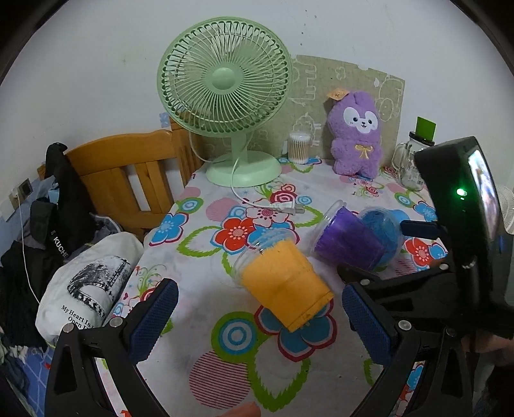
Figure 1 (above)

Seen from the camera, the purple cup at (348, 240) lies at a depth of 0.194 m.
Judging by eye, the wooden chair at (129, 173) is 0.555 m from the camera.
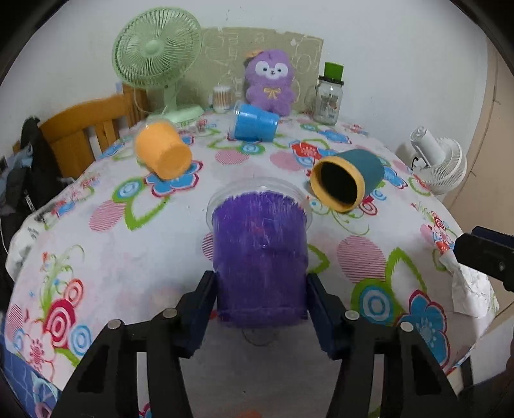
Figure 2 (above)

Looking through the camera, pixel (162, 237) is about 0.175 m away.
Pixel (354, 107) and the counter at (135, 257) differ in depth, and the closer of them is the counter at (135, 257).
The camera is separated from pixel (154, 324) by 0.066 m.
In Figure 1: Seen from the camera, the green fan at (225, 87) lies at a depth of 0.233 m.
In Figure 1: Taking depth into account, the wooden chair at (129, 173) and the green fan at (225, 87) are 0.512 m apart.
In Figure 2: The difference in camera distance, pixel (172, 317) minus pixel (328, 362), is -0.034 m.
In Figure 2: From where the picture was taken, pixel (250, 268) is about 0.098 m away.
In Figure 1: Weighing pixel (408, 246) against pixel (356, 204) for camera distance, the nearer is pixel (408, 246).
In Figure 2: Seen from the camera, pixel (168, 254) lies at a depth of 0.162 m.
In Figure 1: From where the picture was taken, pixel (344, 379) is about 0.128 m away.
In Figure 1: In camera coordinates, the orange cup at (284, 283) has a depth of 0.158 m.
